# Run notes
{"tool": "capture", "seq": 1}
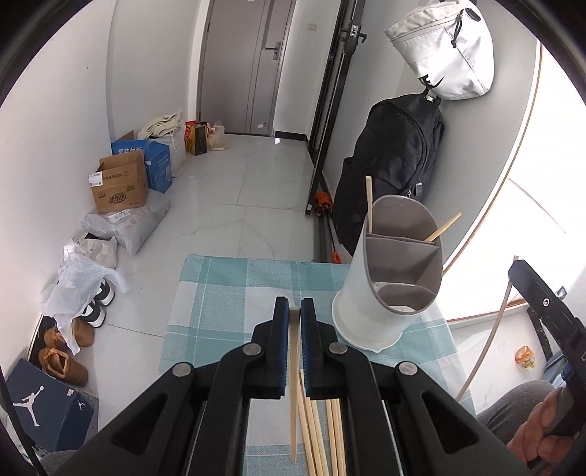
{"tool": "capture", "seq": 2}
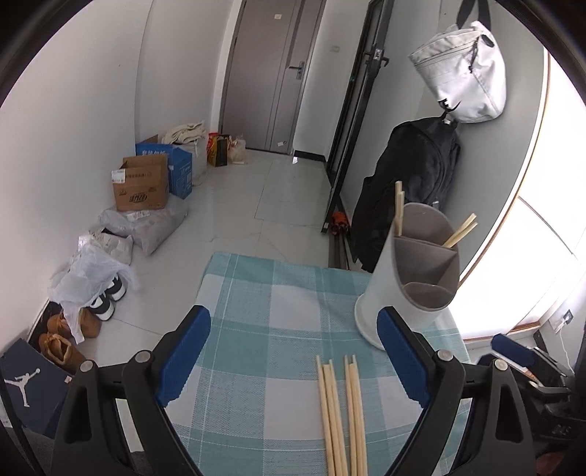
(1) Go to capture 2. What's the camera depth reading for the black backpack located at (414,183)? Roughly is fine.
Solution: Measured from the camera, the black backpack located at (414,183) is 446 millimeters away.
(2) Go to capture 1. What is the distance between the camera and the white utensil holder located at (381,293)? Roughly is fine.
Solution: The depth of the white utensil holder located at (381,293) is 221 millimeters.
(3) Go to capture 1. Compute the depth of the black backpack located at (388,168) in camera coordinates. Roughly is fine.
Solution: The camera sees the black backpack located at (388,168) at a depth of 438 millimeters.
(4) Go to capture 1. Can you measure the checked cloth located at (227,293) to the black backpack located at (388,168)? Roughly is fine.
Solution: Between the checked cloth located at (227,293) and the black backpack located at (388,168), the distance is 406 millimeters.
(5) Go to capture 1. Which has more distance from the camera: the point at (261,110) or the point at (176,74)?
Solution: Checking the point at (176,74) against the point at (261,110), the farther from the camera turns out to be the point at (261,110).
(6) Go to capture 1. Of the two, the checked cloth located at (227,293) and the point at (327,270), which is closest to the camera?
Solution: Of the checked cloth located at (227,293) and the point at (327,270), nearest the camera position is the checked cloth located at (227,293).
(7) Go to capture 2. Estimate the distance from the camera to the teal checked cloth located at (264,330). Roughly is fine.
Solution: The distance between the lens and the teal checked cloth located at (264,330) is 276 millimeters.
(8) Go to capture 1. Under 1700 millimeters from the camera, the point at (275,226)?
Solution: yes
